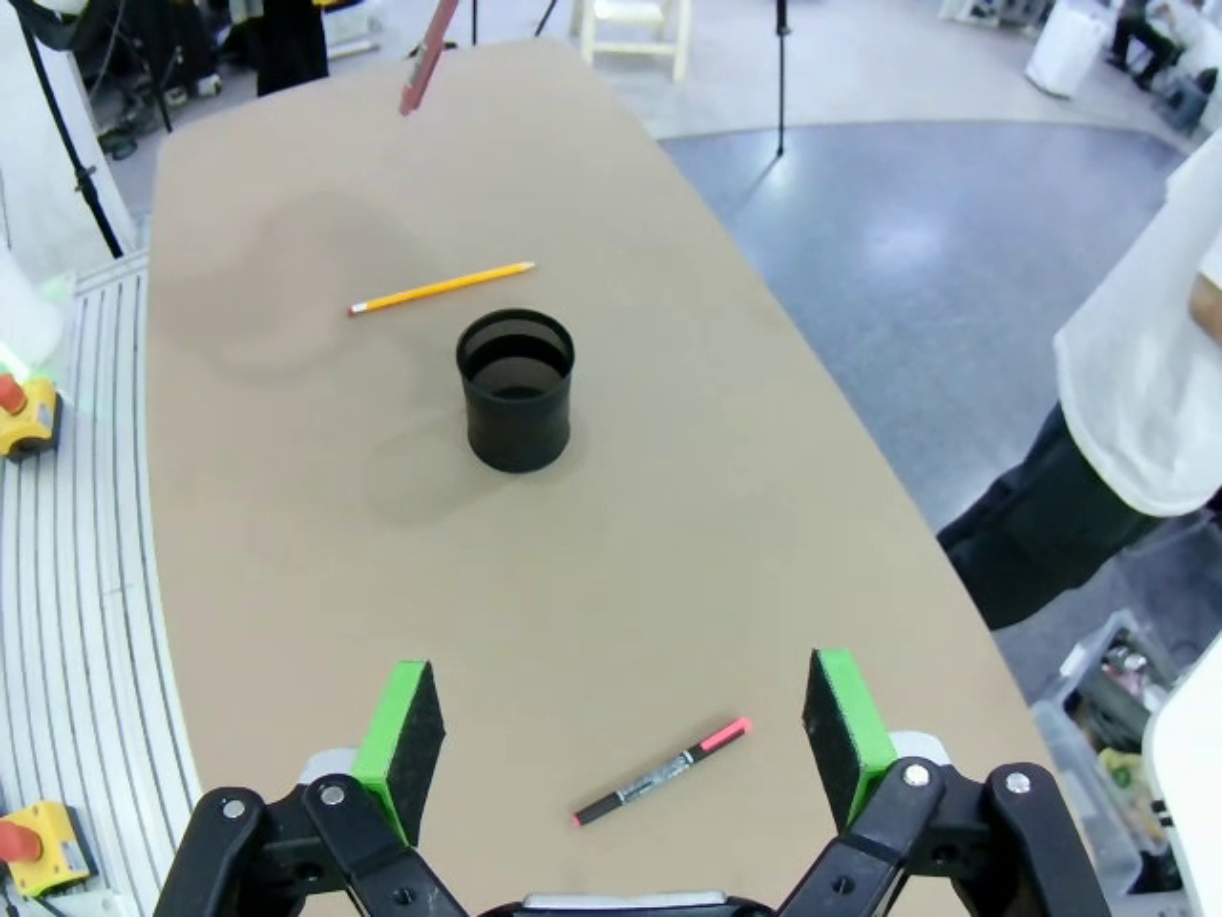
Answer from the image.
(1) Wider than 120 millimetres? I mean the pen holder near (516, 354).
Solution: nope
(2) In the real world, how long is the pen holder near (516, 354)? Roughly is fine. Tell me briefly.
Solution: Maybe 123 millimetres.
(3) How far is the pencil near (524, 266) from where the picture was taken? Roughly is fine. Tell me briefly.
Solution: Close to 637 millimetres.
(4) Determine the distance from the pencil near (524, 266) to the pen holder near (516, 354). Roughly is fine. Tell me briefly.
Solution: Approximately 160 millimetres.
